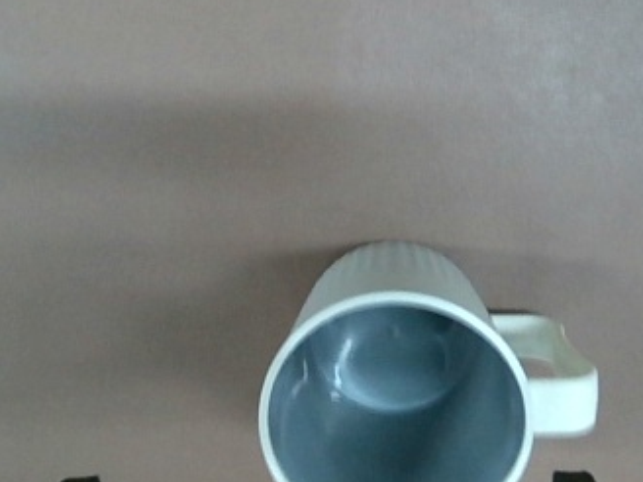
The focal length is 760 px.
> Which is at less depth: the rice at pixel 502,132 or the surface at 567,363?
Not visible
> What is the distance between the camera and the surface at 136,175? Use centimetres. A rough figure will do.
32 centimeters
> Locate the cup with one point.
393,414
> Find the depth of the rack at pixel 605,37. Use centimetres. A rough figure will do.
Rack not found
